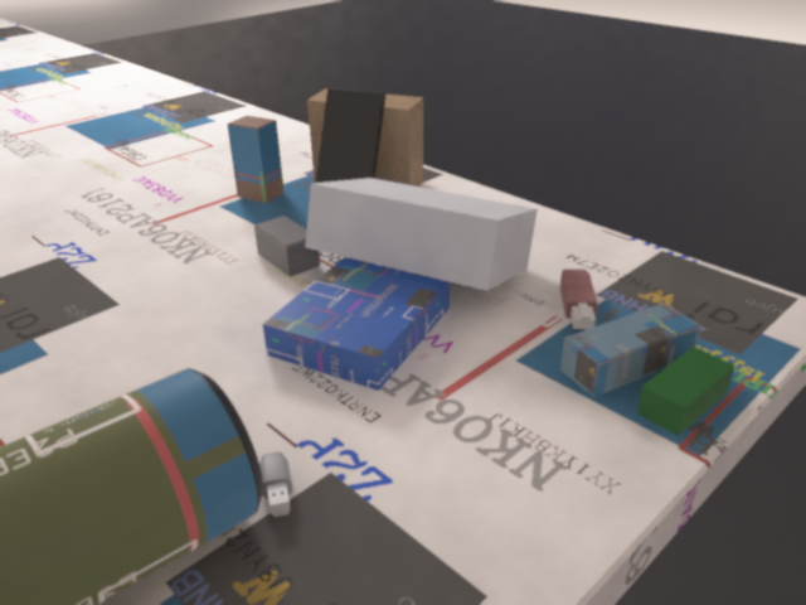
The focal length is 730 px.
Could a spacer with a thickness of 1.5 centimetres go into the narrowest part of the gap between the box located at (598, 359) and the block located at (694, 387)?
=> nope
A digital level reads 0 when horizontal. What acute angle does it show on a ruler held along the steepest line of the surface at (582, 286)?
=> 0 deg
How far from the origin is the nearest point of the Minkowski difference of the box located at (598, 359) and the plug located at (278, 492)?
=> 15.5 centimetres
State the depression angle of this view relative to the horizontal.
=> 32 deg
